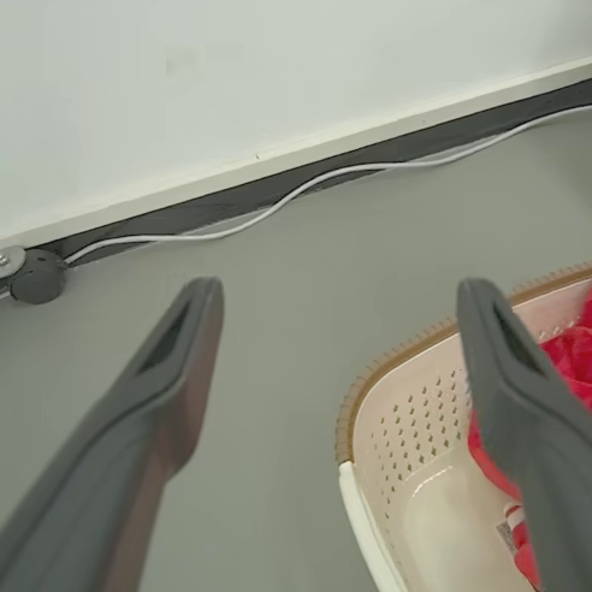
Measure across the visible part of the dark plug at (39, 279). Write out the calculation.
Real span ~ 5.9 cm
Edge pixels: (23, 302), (57, 254)
Apparent span = sqrt((57 - 23)**2 + (302 - 254)**2) = 59 px
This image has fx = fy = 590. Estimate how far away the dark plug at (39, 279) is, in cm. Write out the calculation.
Distance = focal length * real span / apparent span = 590 * 5.9 / 59 = 59.0 cm
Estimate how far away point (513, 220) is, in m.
0.60
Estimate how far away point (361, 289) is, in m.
0.56
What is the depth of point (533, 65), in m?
0.66
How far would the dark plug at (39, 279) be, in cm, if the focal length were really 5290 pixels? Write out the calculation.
Distance = focal length * real span / apparent span = 5290 * 5.9 / 59 = 529.0 cm
